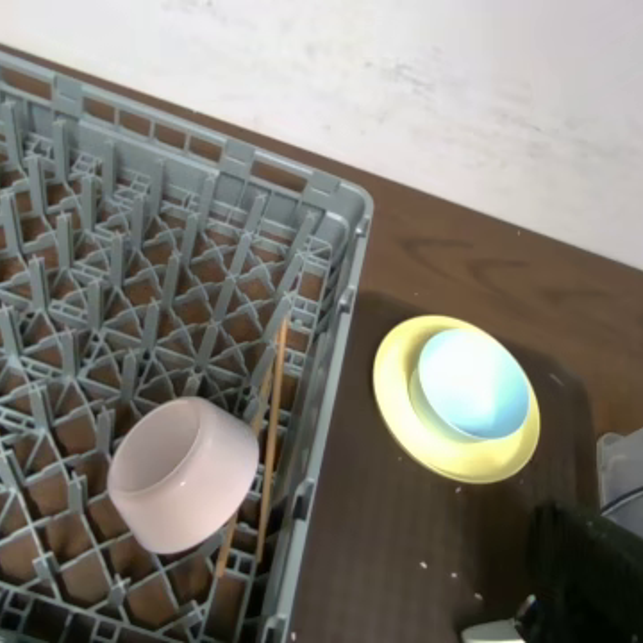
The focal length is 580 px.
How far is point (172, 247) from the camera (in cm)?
63.2
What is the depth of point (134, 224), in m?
0.617
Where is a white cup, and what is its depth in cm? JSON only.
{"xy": [183, 467], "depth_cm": 39.6}
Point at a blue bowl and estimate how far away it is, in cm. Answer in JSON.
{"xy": [468, 374], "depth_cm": 61.2}
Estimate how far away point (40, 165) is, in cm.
61.6
